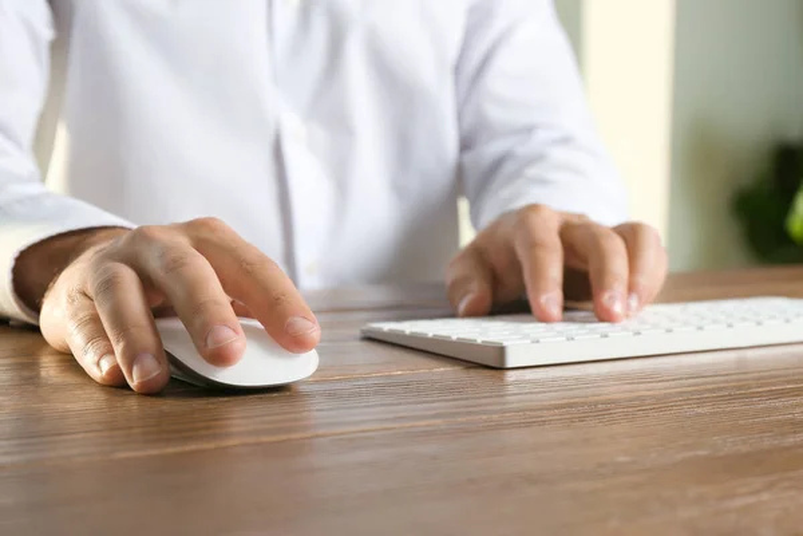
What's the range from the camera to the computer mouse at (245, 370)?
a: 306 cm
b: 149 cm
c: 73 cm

c: 73 cm

